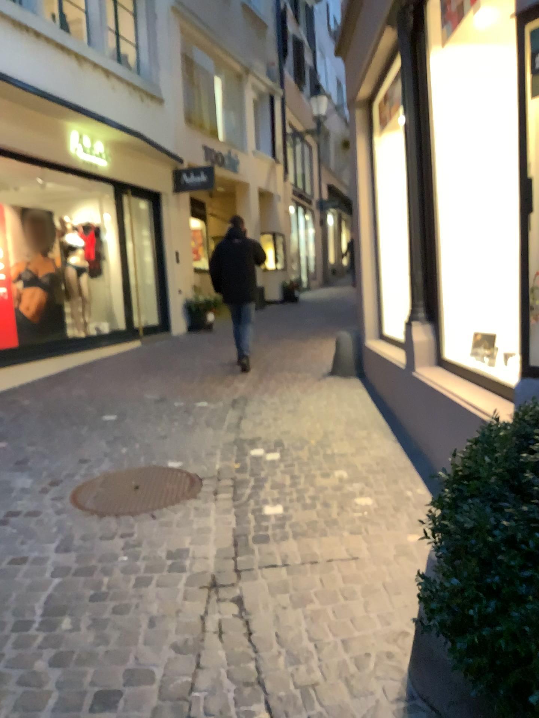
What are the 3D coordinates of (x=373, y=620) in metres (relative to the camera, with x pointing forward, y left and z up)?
(2.09, -0.37, -0.94)

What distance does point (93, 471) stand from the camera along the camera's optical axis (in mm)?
3723

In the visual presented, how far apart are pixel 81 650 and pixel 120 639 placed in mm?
131

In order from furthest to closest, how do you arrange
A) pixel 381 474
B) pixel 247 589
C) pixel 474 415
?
pixel 381 474, pixel 474 415, pixel 247 589

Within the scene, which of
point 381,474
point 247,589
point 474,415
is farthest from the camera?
point 381,474

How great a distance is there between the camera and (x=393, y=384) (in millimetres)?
4465

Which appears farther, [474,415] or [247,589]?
[474,415]

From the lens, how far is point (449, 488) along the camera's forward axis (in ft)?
3.62

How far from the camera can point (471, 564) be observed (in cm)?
94

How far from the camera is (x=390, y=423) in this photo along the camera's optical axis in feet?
14.2

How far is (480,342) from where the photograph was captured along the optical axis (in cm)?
354

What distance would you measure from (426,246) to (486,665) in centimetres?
307

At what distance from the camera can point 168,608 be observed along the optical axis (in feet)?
7.39

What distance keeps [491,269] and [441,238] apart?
356 millimetres

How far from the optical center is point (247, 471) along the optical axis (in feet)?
12.1

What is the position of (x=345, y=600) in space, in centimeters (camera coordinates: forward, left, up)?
(223, -29, -92)

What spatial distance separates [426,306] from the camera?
3.77 m

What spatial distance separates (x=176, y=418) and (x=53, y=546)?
2107 mm

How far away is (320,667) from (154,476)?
1927mm

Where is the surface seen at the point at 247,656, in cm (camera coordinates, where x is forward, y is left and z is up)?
(198, 7, -101)

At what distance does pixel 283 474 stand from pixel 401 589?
55.0 inches

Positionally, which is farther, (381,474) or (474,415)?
(381,474)
